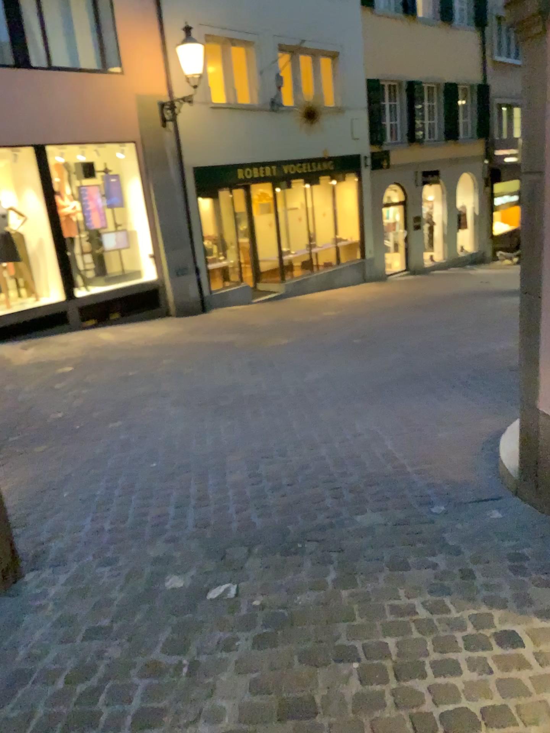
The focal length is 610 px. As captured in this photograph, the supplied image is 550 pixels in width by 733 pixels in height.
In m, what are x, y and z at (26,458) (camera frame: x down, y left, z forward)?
(0.68, 1.68, 4.16)

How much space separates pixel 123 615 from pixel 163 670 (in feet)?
1.32

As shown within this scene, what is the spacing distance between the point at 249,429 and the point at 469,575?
220cm

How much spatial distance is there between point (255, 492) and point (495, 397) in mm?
2207

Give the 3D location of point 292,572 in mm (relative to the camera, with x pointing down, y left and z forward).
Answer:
(874, -75, 2502)

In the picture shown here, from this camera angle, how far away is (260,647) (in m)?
2.06

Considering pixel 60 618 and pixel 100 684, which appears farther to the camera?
pixel 60 618

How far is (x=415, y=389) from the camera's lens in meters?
4.95

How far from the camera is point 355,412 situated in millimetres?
4520

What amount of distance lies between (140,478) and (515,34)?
9.58ft

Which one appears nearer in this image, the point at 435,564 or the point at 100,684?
the point at 100,684

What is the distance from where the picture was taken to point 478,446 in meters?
3.70

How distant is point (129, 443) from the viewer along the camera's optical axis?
4250mm

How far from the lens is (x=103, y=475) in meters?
3.75

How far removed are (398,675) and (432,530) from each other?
988 millimetres

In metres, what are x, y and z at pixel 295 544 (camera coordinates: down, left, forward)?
(0.83, -0.10, 2.74)

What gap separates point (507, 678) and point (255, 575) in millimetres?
1048

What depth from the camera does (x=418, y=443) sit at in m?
3.86

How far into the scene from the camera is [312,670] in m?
1.92

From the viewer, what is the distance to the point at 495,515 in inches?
112
